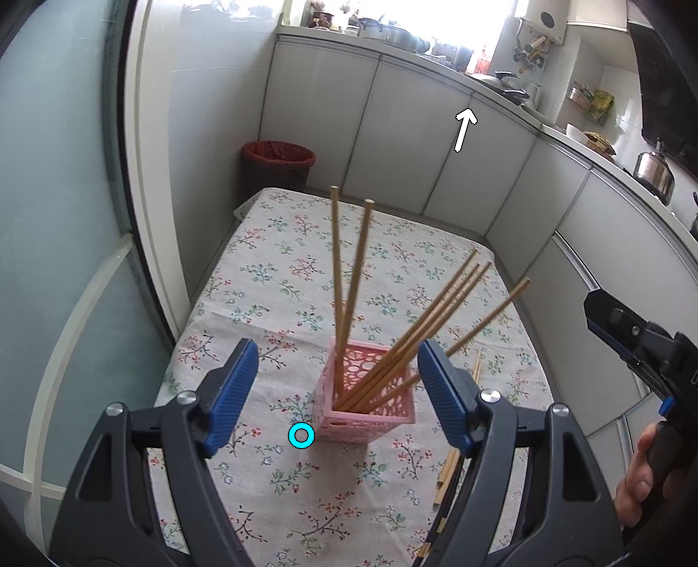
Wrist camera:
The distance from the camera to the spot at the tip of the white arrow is 34 inches.
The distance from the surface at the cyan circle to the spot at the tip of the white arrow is 47 inches.
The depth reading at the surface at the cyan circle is 10 inches.
